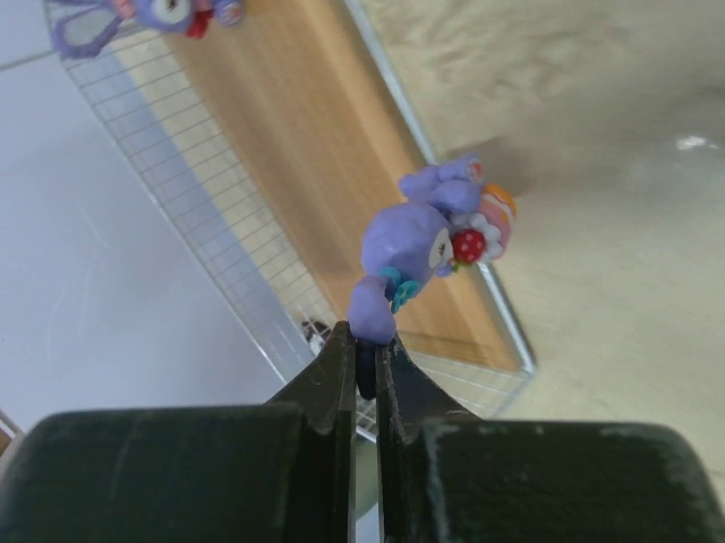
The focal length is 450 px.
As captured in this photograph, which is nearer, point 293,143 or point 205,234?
point 293,143

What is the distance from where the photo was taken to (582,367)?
0.221 m

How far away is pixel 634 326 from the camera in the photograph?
0.605 ft

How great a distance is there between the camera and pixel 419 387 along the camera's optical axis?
9.0cm

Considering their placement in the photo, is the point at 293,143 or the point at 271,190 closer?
the point at 293,143

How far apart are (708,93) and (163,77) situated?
410 mm

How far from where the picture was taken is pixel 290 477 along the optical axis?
0.120 feet

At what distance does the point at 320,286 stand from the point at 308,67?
0.648 ft

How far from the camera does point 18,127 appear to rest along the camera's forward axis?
1.456ft

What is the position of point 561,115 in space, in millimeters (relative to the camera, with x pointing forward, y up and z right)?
(154, 57, 66)

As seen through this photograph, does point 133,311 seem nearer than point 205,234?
Yes

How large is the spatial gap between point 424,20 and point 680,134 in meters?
0.100

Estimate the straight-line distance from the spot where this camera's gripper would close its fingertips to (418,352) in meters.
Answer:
0.178

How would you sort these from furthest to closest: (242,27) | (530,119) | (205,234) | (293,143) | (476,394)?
1. (205,234)
2. (476,394)
3. (293,143)
4. (242,27)
5. (530,119)

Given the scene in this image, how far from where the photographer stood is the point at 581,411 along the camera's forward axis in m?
0.243

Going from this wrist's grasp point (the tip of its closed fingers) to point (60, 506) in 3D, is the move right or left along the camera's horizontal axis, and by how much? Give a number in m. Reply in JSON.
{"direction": "left", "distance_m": 0.020}

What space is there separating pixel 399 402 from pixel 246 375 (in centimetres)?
52.0

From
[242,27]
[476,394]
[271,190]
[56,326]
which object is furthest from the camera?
[56,326]

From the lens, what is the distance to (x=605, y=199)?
0.161 meters

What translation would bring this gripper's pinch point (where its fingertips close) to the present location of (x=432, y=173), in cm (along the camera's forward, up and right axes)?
(1.8, 5.7, 2.4)

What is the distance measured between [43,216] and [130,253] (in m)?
0.088

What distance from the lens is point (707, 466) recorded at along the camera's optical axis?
20.0 centimetres

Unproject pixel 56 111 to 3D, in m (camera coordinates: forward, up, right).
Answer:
(0.458, 0.174, -0.329)

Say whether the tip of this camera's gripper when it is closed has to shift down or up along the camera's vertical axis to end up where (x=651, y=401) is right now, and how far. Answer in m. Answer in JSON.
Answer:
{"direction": "down", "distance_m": 0.038}

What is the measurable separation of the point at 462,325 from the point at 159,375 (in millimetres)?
408

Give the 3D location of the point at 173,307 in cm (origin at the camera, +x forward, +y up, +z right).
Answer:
(52.2, -3.4, -23.2)

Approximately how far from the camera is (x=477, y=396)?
31.8cm
